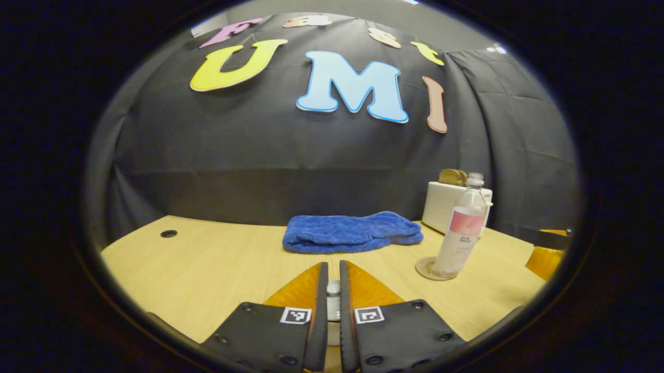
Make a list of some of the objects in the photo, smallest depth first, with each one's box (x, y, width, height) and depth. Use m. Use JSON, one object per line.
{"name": "clear plastic bottle", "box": [433, 173, 55, 106], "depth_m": 0.191}
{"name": "round coaster", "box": [416, 257, 35, 24], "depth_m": 0.270}
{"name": "blue towel", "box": [283, 211, 140, 43], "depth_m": 0.364}
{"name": "blue letter M", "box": [296, 51, 112, 72], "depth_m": 0.432}
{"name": "bread slice", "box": [438, 169, 30, 18], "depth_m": 0.434}
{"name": "white toaster", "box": [422, 182, 71, 54], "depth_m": 0.460}

